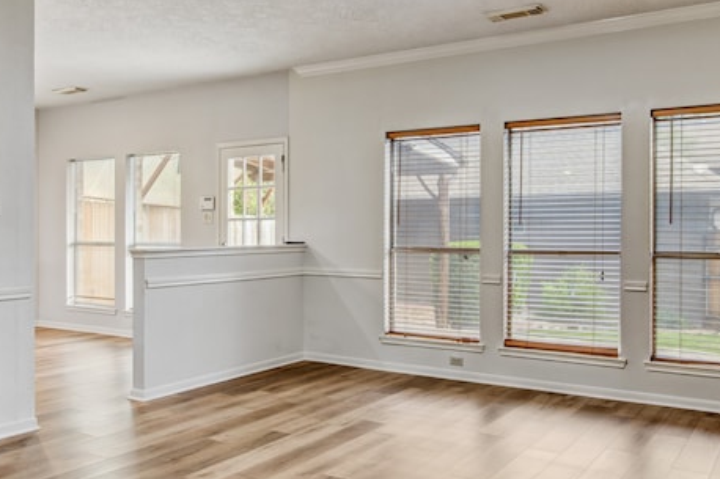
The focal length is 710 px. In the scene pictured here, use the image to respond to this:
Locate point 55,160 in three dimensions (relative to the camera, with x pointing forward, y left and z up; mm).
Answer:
(8435, 3673, 949)

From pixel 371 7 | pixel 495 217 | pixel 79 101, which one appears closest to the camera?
pixel 371 7

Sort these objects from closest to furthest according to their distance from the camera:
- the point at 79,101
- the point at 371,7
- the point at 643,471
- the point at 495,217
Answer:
1. the point at 643,471
2. the point at 371,7
3. the point at 495,217
4. the point at 79,101

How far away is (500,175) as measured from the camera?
5547 mm

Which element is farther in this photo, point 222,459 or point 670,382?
point 670,382

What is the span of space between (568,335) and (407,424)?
157cm

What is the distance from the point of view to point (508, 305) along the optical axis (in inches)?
220

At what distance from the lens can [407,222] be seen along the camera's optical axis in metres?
6.05

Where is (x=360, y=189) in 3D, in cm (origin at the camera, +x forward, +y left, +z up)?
(621, -1, 44)

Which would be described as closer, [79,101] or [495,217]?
[495,217]

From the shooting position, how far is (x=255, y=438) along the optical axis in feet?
13.5

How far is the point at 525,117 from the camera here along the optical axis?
5.41 m

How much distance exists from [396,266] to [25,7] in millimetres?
3457

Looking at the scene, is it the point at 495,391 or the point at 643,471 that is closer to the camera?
the point at 643,471

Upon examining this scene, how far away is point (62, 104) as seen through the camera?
27.0 feet

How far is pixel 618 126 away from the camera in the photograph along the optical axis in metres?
5.13

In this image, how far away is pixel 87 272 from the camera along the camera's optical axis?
8306mm

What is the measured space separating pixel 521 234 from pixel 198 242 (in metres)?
3.46

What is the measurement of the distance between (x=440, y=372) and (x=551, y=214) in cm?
156

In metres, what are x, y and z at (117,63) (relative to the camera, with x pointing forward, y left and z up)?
(6.17, 2.15, 1.56)

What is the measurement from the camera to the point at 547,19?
16.5 feet

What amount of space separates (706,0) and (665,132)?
0.88 m

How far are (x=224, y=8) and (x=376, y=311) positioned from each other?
283 cm
